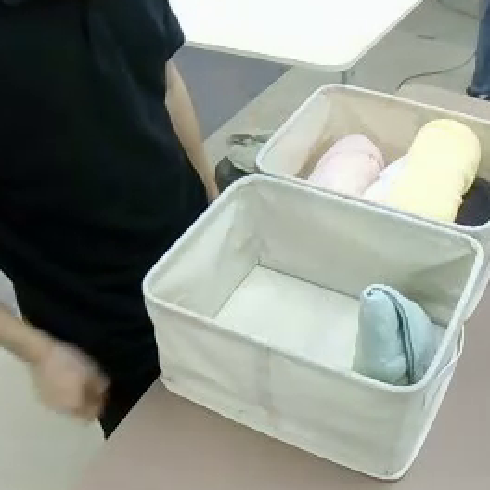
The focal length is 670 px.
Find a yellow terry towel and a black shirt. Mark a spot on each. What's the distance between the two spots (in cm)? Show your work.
Yellow terry towel: at (429, 188), depth ≈ 71.6 cm
Black shirt: at (12, 80), depth ≈ 56.6 cm
Offset across the image ≈ 42.2 cm
Depth offset = 71.6 − 56.6 = 15.0 cm
Straight-line distance = √(offset across the image² + depth offset²) = √(42.2² + 15.0²) = 44.8 cm
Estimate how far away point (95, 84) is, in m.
0.628
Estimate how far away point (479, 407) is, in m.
0.683
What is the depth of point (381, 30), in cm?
133.3
